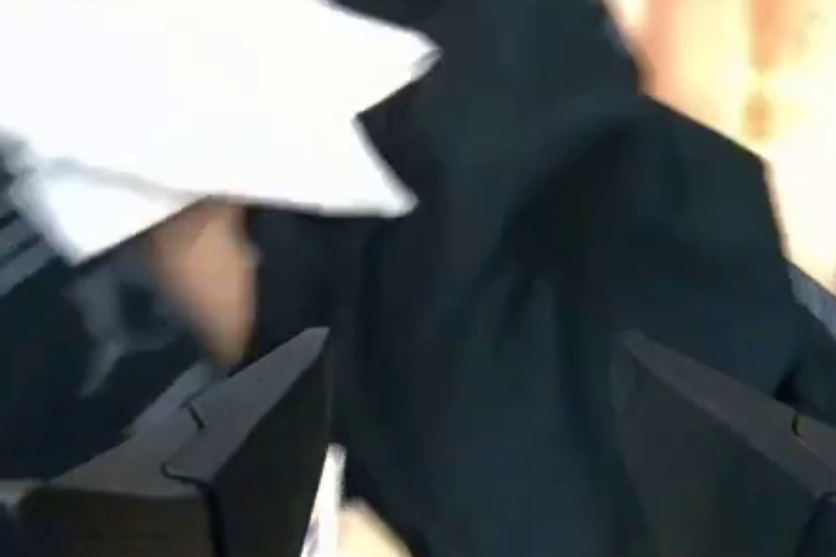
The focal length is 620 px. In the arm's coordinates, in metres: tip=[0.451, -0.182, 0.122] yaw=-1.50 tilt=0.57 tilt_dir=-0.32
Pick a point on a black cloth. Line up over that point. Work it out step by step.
Black cloth: at (586, 233)
Where the gripper would land: (374, 368)
Error right in the picture ≈ 0.079 m
Error up in the picture ≈ 0.050 m
Picture right, in the arm's axes = (cos(yaw), sin(yaw)) = (cos(-1.50), sin(-1.50)) = (0.071, -0.997)
Picture up, in the arm's axes = (-sin(yaw), cos(yaw)) = (0.997, 0.071)
Move = error right × picture right + error up × picture up = 0.079 × (0.071, -0.997) + 0.050 × (0.997, 0.071) = (0.055, -0.075) m
New position = tip + move = (0.451, -0.182) + (0.055, -0.075) = (0.506, -0.257) m
Distance to move = √(0.055² + (-0.075)²) = 0.093 m
Lined up before the move (within 0.02 m)? 0.093 ≥ 0.02, so no
